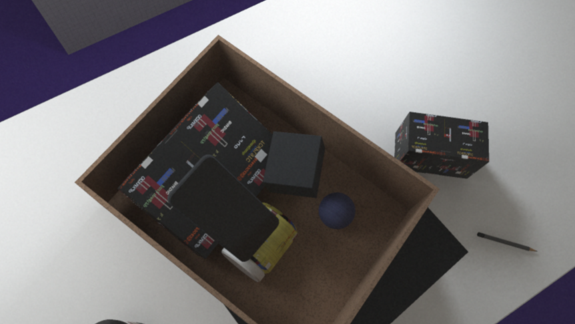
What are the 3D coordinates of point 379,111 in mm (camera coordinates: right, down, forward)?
(161, -87, 852)

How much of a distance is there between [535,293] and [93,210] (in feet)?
2.303

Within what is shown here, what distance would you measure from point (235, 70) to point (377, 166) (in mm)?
276

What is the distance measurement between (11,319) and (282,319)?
0.391 m

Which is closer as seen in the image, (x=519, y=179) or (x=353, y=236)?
(x=353, y=236)

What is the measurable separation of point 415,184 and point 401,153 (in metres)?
0.083

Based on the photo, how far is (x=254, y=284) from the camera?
0.739 m

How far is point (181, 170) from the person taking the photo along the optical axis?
0.685m

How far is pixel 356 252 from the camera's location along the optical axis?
76.4 cm

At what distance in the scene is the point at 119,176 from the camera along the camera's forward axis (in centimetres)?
74.5

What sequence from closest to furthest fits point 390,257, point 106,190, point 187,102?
point 390,257 → point 106,190 → point 187,102

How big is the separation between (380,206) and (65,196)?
0.501 m

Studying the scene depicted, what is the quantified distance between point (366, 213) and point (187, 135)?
12.19 inches

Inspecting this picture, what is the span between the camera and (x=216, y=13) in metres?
1.858

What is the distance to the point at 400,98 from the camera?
0.863 metres

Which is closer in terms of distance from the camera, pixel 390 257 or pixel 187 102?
pixel 390 257

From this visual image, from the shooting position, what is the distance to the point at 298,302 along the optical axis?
0.734m

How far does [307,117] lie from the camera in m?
0.763

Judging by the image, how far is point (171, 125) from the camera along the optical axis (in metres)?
0.794

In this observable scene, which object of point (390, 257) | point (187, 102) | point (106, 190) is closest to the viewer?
point (390, 257)

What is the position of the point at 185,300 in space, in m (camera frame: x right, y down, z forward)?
(-0.151, 0.206, 0.729)

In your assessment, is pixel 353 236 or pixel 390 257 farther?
pixel 353 236

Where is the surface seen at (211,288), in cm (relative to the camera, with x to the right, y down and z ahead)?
(-9.7, 16.1, 62.0)
